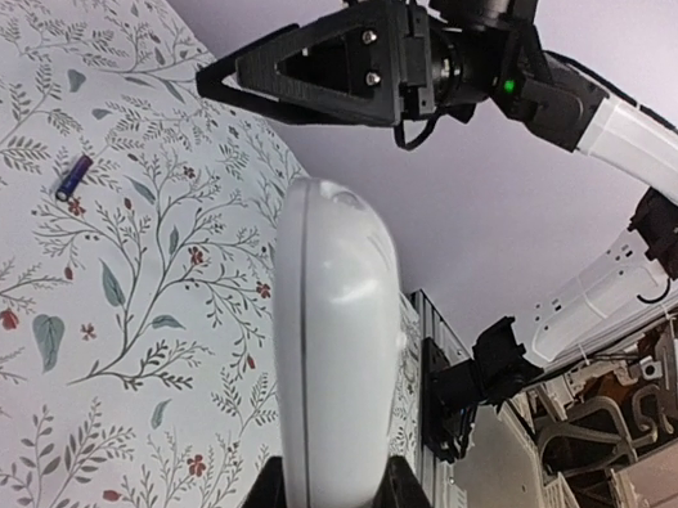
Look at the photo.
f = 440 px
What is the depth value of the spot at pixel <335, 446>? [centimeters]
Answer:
6.1 cm, roughly.
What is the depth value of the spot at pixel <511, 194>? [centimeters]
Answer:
64.3 cm, roughly.
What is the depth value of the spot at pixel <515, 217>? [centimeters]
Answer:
66.0 cm, roughly.
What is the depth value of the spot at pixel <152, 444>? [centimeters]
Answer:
21.9 cm, roughly.
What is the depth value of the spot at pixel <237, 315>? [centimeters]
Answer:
34.1 cm, roughly.
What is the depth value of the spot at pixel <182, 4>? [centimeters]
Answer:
57.1 cm, roughly.
